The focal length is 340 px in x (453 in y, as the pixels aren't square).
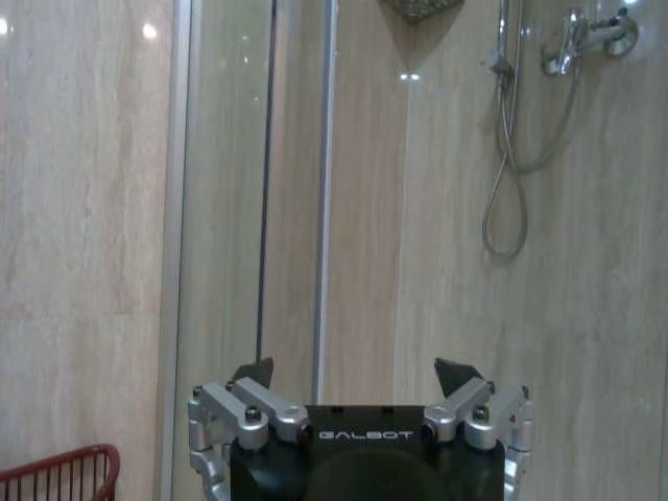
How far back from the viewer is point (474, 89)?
1134 millimetres

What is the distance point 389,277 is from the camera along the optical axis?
51.01 inches

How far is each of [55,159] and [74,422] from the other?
391 millimetres

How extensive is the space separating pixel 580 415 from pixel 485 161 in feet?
1.994

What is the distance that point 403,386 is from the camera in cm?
127.6

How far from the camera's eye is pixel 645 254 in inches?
31.95

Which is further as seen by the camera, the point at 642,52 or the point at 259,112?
the point at 642,52

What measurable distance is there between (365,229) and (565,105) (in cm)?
64.5

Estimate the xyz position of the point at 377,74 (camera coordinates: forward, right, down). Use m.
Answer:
(1.210, 0.144, -0.485)

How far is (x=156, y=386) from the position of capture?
30.00 inches

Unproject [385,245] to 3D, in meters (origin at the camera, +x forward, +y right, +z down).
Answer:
(1.276, 0.182, -0.028)

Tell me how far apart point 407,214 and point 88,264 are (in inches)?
39.49

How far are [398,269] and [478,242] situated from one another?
32.1cm

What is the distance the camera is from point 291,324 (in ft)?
1.557

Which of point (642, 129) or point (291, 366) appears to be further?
point (642, 129)

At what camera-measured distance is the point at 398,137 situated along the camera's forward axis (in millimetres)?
1295

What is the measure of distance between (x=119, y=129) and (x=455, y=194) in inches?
38.54

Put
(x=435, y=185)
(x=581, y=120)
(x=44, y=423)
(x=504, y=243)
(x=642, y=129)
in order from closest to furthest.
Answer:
(x=44, y=423) → (x=642, y=129) → (x=581, y=120) → (x=504, y=243) → (x=435, y=185)

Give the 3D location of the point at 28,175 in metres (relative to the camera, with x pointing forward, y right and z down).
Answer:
(0.616, -0.564, -0.109)

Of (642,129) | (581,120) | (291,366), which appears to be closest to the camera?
(291,366)

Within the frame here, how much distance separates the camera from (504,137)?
3.446 feet

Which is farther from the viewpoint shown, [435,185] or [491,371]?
[435,185]

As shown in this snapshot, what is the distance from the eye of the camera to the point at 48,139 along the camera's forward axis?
63.2cm
